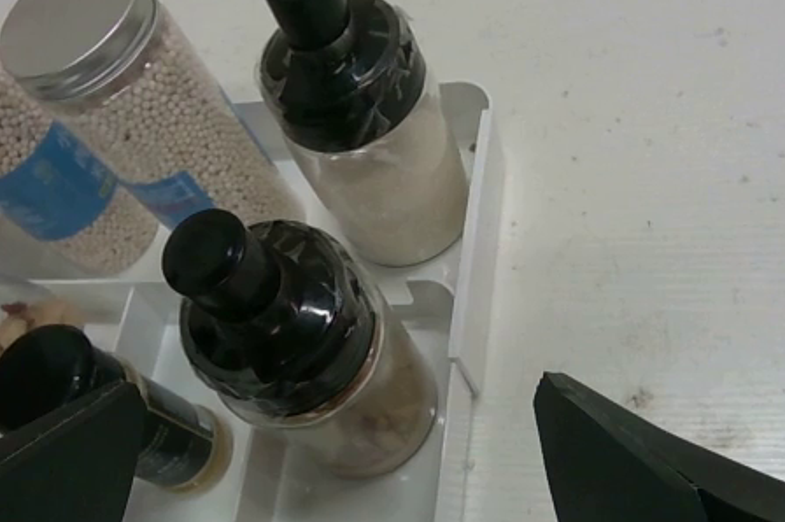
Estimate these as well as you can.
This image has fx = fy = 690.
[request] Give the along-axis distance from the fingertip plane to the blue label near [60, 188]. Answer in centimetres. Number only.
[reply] 17.0
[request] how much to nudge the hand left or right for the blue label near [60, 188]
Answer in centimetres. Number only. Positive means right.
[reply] -13.5
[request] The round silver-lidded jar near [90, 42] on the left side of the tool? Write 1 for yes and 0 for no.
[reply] 1
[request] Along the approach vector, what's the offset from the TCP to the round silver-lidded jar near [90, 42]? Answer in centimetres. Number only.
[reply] 12.9
